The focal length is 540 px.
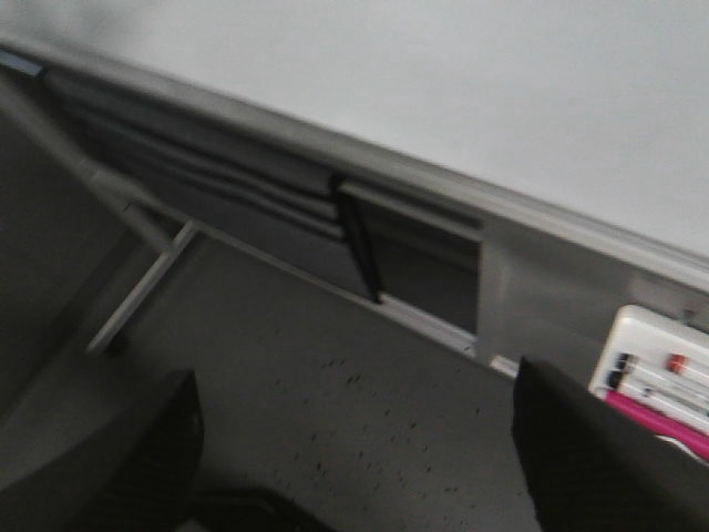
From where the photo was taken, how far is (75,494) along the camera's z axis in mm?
70

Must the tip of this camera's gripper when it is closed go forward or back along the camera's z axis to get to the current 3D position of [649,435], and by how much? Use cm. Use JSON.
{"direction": "back", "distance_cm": 3.4}

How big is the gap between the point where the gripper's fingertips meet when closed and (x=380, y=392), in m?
1.012

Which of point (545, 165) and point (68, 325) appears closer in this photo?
point (545, 165)

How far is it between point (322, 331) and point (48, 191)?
60.0 centimetres

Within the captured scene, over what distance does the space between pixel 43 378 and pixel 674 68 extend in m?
1.363

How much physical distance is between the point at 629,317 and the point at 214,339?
0.977 meters

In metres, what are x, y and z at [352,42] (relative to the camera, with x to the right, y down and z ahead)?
(-0.004, -0.126, 0.324)

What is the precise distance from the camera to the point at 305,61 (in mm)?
347

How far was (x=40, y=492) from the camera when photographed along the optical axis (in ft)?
0.230

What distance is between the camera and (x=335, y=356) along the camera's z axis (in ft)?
3.777

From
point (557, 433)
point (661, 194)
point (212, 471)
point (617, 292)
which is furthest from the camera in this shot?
point (212, 471)

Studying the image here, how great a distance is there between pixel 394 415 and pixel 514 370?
0.462m

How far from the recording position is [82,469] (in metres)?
0.076

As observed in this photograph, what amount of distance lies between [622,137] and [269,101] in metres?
0.224

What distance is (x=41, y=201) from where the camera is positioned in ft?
3.368

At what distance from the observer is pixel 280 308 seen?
1.224 metres

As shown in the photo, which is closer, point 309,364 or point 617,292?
point 617,292

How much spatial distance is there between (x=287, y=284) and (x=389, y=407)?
1.202 ft

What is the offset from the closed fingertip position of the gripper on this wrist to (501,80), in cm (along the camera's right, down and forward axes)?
(7.4, -12.4, 17.1)

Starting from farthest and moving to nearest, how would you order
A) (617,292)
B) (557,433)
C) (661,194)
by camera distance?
1. (617,292)
2. (661,194)
3. (557,433)

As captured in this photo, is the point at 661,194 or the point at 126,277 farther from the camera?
the point at 126,277

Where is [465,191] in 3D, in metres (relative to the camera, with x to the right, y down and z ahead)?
(0.064, -0.038, 0.324)

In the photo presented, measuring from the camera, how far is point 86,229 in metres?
1.154

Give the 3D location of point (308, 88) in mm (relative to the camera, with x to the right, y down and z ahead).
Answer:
(-33, -108, 354)

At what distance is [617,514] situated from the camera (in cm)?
7.6

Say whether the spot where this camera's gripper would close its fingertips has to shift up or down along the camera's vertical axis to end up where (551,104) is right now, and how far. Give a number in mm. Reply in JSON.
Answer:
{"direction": "up", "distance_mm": 109}
